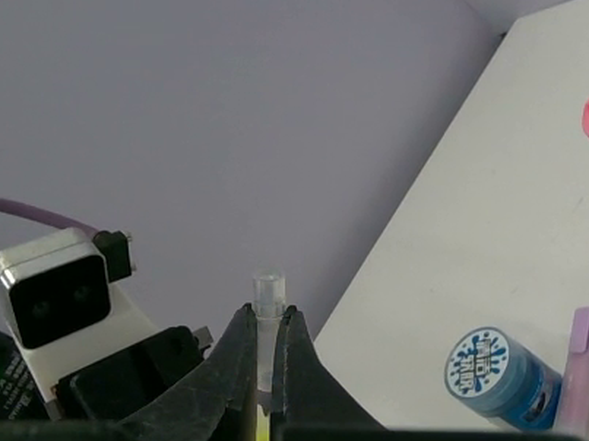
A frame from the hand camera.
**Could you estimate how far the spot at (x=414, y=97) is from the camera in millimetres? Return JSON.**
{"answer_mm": 882}

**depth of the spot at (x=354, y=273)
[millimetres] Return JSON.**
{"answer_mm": 861}

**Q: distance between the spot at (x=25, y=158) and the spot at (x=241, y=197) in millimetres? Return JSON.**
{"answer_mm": 275}

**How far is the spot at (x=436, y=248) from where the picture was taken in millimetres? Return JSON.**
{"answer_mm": 690}

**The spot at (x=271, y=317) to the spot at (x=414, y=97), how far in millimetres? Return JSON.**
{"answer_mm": 796}

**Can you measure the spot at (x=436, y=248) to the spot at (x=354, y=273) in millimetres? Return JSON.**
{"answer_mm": 194}

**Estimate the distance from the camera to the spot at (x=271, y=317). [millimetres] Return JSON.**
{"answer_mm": 138}

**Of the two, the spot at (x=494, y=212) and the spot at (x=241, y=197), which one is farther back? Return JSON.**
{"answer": "spot at (x=241, y=197)"}

